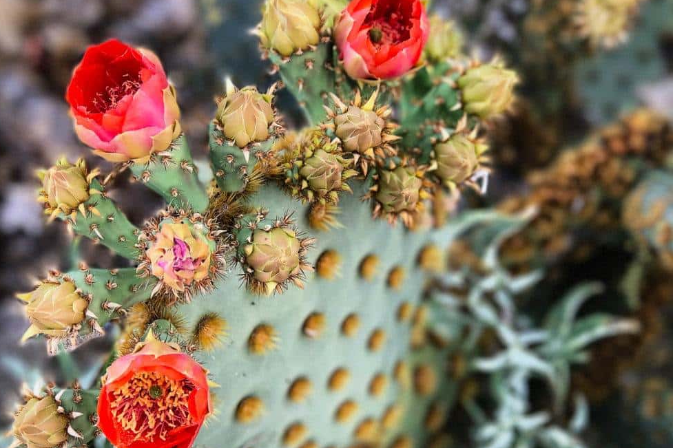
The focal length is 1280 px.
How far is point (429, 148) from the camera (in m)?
0.65
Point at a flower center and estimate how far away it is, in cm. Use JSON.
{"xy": [151, 405], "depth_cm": 53.4}
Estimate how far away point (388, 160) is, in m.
0.62
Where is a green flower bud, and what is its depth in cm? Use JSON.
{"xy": [53, 309], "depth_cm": 54.8}
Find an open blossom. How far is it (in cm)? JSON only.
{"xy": [122, 102], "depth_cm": 54.4}
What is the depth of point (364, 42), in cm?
59.7
